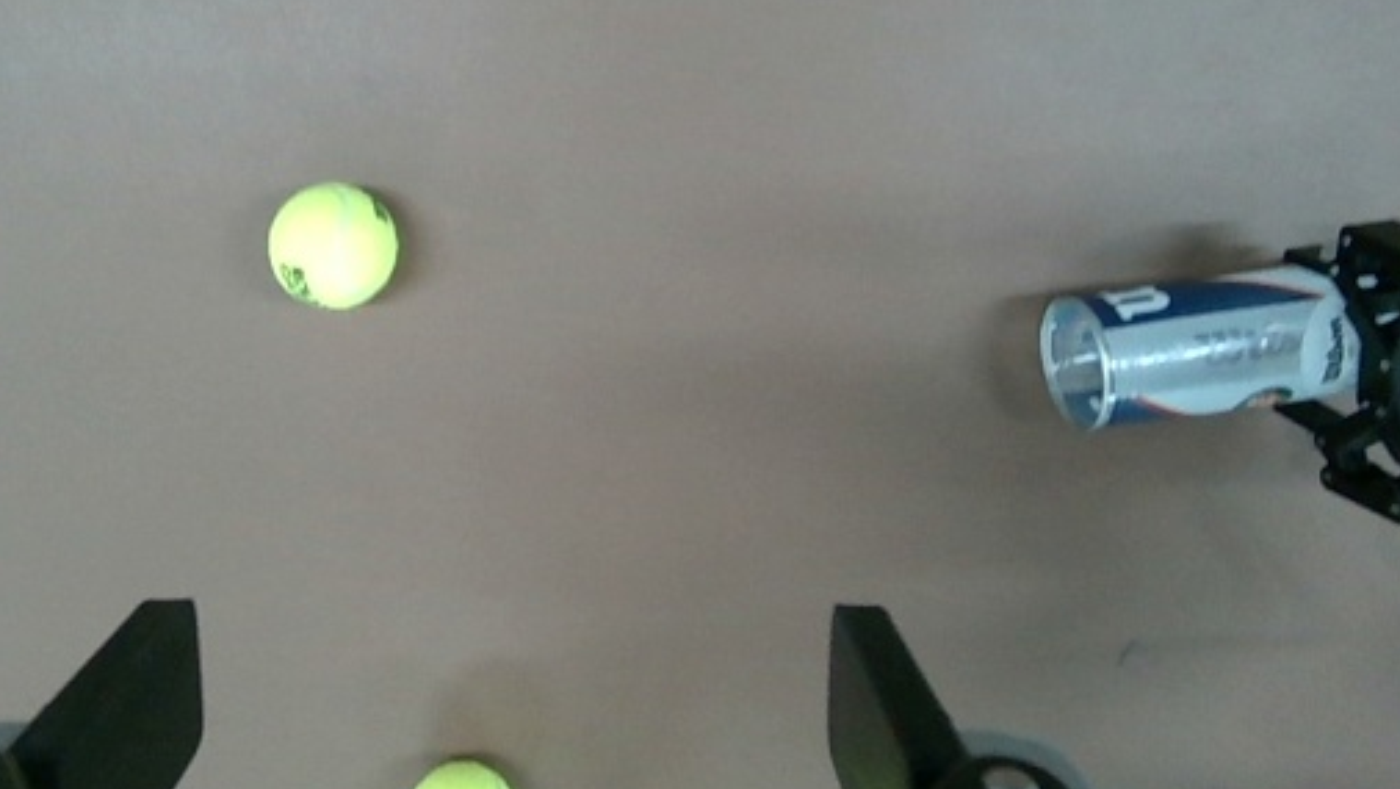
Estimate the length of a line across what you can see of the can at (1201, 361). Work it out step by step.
Real span ≈ 7.0 cm
Endpoints: (1191, 282), (1209, 413)
Span in the image = sqrt((1209 - 1191)^2 + (413 - 282)^2) = 132 px
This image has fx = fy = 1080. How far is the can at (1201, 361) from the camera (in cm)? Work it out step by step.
Distance from the camera = focal length * real span / span in the image = 1080 * 7.0 / 132 = 57.3 cm
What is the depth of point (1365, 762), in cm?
67.7
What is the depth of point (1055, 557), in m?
0.652
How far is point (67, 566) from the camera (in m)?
0.642
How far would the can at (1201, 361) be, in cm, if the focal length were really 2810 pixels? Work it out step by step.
Distance from the camera = focal length * real span / span in the image = 2810 * 7.0 / 132 = 149.0 cm
